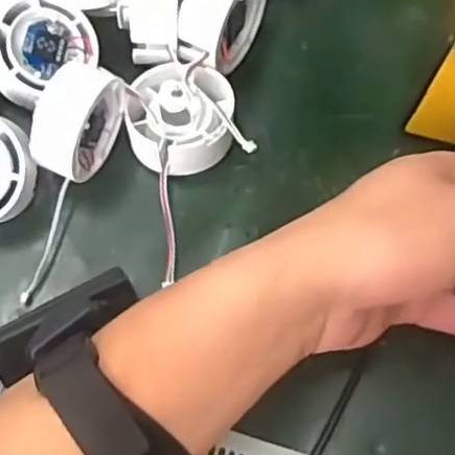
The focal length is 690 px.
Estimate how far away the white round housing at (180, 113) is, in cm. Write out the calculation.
Edges: (177, 63), (177, 177)
Actual size: about 5.8 cm
Size in pixels = 177 - 63 = 114 px
Distance from the camera = focal length * actual size / size in pixels = 690 * 5.8 / 114 = 35.1 cm
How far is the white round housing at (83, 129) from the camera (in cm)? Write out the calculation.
Edges: (101, 67), (55, 174)
Actual size: about 5.7 cm
Size in pixels = sqrt((101 - 55)^2 + (174 - 67)^2) = 116 px
Distance from the camera = focal length * actual size / size in pixels = 690 * 5.7 / 116 = 33.9 cm
